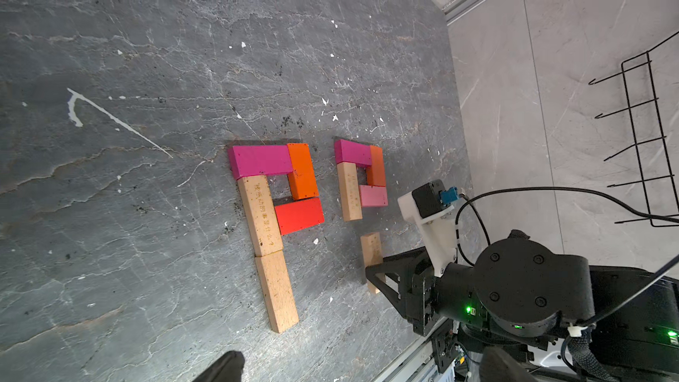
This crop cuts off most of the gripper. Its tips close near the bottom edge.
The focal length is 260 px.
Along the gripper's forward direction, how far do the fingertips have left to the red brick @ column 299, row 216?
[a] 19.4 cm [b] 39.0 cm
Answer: a
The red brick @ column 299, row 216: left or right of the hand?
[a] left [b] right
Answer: a
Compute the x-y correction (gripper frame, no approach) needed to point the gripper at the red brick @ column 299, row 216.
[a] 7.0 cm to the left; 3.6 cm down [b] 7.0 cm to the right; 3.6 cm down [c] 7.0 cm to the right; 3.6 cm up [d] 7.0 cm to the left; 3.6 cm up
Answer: a
